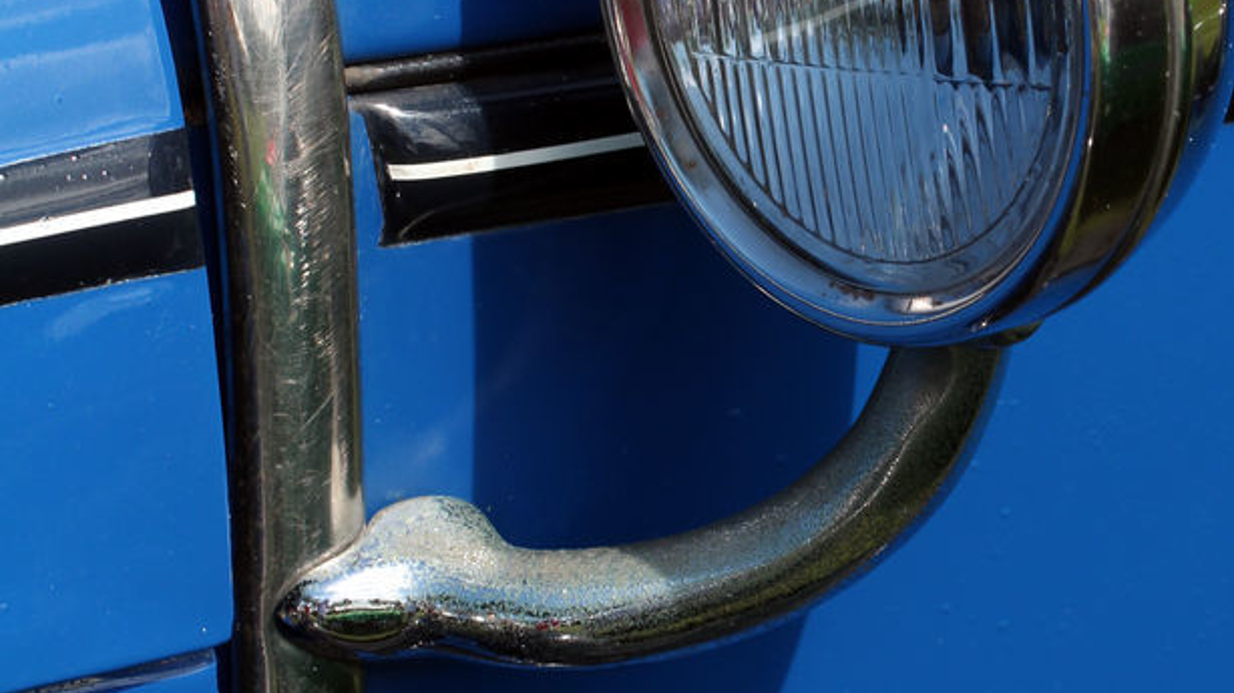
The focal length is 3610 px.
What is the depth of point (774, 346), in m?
0.985
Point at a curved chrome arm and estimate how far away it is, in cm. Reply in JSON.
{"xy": [652, 579], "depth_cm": 92.6}
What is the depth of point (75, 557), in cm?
88.2
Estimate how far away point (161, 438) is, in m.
0.890
